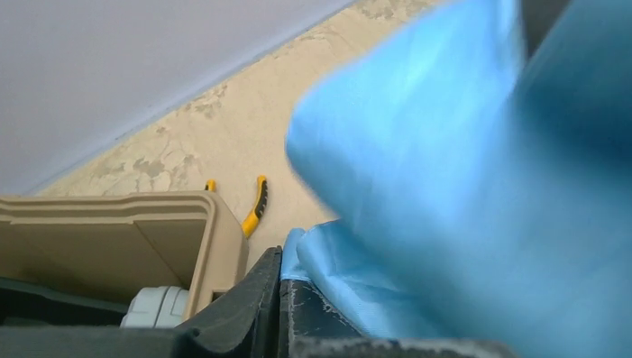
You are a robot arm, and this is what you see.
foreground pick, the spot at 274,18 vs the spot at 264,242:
The spot at 264,242
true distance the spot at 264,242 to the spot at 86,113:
32.7 centimetres
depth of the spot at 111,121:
56.1 centimetres
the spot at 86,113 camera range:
53.2 centimetres
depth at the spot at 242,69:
63.6 centimetres
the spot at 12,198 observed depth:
26.8 centimetres
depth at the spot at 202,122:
56.2 centimetres
